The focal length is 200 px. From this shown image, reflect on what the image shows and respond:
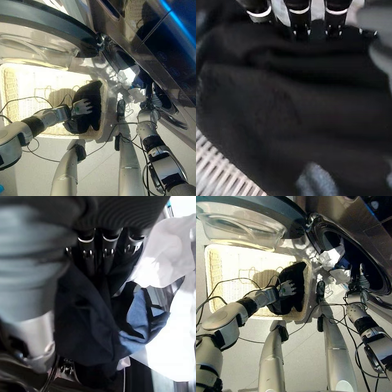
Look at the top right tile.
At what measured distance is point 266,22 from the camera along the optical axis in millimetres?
114

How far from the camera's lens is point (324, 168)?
0.350 ft

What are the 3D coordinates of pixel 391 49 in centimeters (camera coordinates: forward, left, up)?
(5.9, -2.9, 1.5)

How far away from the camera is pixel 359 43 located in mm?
123

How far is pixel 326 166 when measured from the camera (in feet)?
0.349

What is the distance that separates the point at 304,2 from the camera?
106mm

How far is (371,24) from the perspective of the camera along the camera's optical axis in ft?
0.196

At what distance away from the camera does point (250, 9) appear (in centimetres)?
10.2

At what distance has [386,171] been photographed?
100mm

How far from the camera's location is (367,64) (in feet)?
0.382

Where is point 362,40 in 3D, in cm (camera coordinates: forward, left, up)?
(12.3, -4.3, 3.6)
